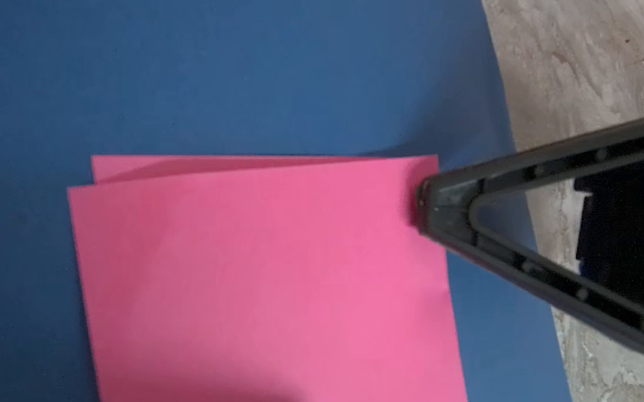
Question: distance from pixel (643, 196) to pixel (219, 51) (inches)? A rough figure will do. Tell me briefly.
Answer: The real-world distance between pixel (643, 196) and pixel (219, 51) is approximately 5 inches.

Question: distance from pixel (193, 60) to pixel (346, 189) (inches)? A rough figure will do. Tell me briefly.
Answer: The real-world distance between pixel (193, 60) and pixel (346, 189) is approximately 2 inches.

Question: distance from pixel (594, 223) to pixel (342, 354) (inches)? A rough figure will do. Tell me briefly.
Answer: The real-world distance between pixel (594, 223) and pixel (342, 354) is approximately 4 inches.

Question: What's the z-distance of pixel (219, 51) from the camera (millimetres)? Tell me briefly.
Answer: In this image, the depth of pixel (219, 51) is roughly 90 millimetres.

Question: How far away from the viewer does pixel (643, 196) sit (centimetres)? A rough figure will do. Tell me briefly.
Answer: Pixel (643, 196) lies at roughly 11 centimetres from the camera.

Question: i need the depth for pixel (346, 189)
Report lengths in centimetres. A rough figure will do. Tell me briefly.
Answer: From the lens, pixel (346, 189) is about 11 centimetres away.

